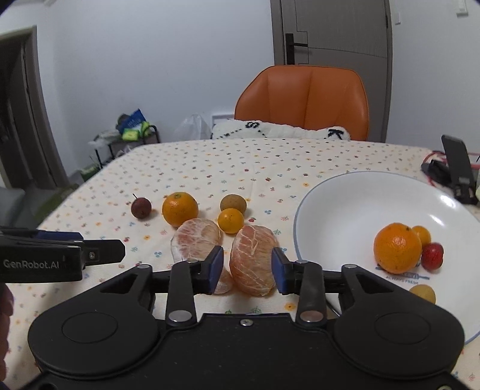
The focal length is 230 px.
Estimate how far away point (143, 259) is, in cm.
19.6
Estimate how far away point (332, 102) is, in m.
0.641
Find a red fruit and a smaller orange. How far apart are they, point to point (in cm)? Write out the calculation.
Red fruit: at (432, 253), depth: about 13.8 cm
Smaller orange: at (230, 218), depth: about 21.2 cm
Gap in the image plane: about 17.5 cm
Depth gap = 21.2 - 13.8 = 7.4 cm
Straight-line distance = sqrt(gap in the image plane^2 + depth gap^2) = sqrt(17.5^2 + 7.4^2) = 19.0 cm
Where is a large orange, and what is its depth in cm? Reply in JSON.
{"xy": [397, 245], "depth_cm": 14.1}
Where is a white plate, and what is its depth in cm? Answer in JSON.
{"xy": [339, 218], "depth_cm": 20.4}
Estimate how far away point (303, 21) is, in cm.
115.0
